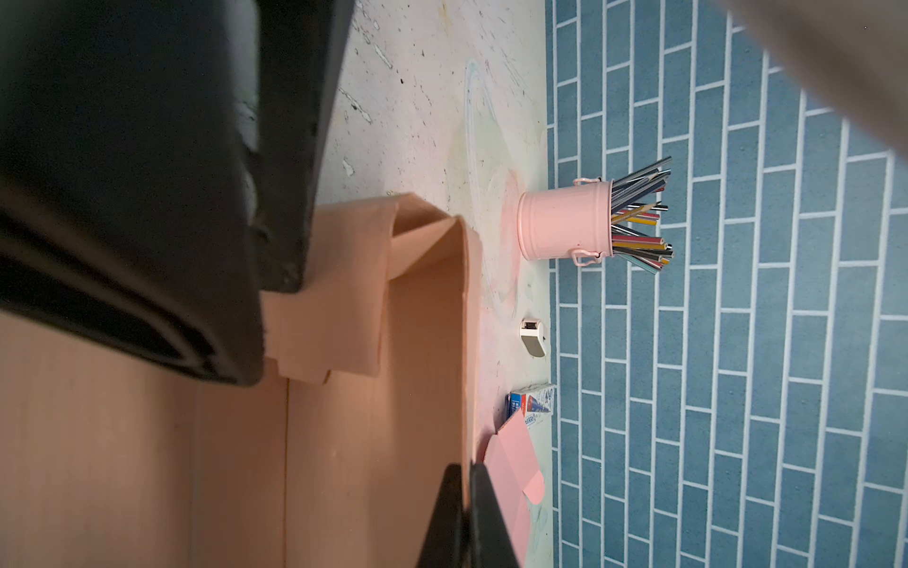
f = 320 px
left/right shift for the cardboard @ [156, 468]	106 millimeters left
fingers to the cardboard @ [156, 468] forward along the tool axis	15 millimeters
